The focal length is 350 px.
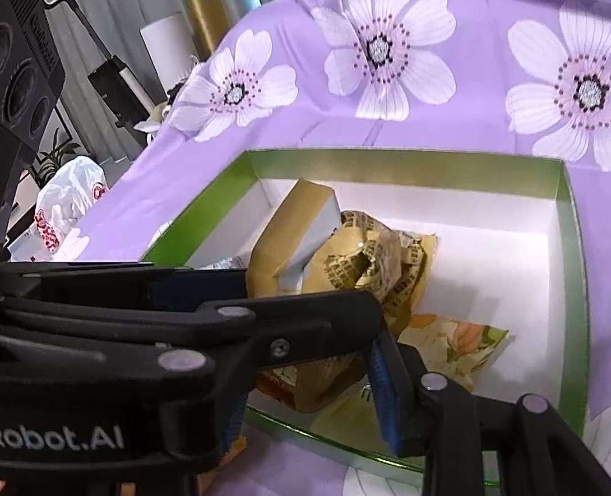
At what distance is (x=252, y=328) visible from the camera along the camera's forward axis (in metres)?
0.073

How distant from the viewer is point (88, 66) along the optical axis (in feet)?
4.718

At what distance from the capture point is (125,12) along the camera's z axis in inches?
42.37

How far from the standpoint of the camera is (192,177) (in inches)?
17.31

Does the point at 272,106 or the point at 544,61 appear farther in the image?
the point at 272,106

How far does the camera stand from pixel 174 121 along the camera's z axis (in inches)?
21.56

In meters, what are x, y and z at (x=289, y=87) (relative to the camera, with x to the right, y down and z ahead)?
(-0.028, -0.274, 0.545)

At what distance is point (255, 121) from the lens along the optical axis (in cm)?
51.6

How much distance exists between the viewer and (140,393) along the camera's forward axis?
4.1 centimetres

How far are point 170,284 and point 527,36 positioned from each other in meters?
0.460

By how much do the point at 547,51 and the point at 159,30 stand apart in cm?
109.3

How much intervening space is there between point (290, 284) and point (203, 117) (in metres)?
0.554

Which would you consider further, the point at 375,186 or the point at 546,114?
the point at 546,114

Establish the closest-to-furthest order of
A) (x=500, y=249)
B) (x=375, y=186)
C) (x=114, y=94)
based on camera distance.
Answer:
(x=500, y=249) < (x=375, y=186) < (x=114, y=94)

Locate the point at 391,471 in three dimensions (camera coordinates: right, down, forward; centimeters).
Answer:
(3.3, 8.9, 11.2)

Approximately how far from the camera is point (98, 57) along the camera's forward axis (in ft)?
4.428

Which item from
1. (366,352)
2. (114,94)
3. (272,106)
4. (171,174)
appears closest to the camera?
(366,352)

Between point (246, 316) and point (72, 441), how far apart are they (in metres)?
0.046

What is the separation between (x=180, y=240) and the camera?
25.9 cm

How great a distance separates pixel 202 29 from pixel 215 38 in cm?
6.8

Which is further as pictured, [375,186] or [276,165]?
[276,165]

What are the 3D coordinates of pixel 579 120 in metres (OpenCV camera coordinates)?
(0.326, -0.146, 0.290)

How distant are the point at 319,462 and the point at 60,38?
7.560 ft
